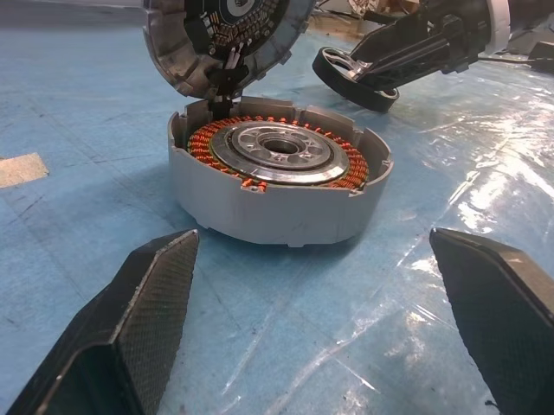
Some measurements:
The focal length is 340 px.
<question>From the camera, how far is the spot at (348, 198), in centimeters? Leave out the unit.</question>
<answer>11.5</answer>
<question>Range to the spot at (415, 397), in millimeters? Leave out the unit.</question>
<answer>93</answer>
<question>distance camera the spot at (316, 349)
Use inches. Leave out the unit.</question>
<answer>3.9</answer>
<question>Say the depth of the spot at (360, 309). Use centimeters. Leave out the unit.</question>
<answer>11.5</answer>
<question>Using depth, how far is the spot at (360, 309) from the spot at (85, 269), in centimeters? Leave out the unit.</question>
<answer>9.2</answer>
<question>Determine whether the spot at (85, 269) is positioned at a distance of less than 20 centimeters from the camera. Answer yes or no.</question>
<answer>yes</answer>
